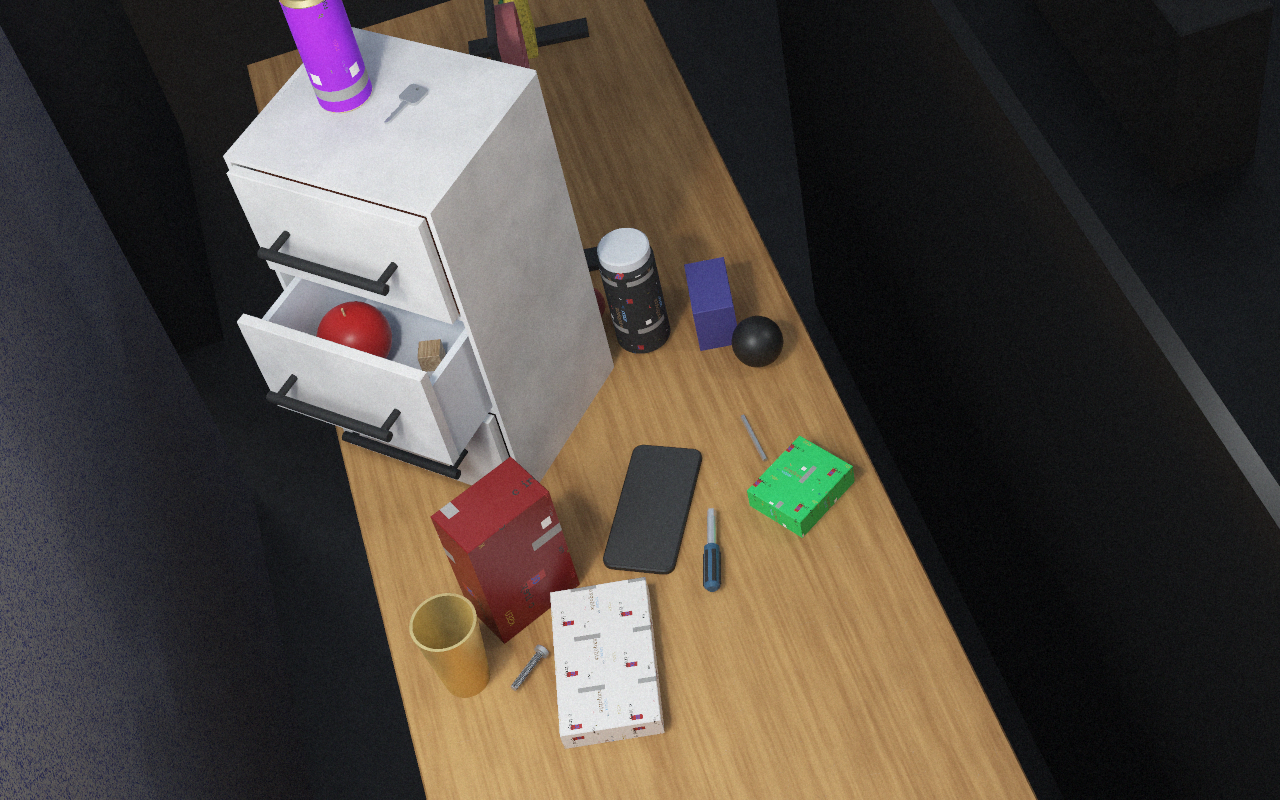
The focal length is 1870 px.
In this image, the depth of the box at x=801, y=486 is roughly 1.9 m.
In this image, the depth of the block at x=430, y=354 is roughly 1.9 m.
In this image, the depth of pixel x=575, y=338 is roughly 2.0 m.
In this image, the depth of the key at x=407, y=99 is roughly 1.8 m.
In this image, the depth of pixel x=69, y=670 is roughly 1.7 m.
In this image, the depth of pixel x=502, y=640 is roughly 1.9 m.
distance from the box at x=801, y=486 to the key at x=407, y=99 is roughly 0.6 m
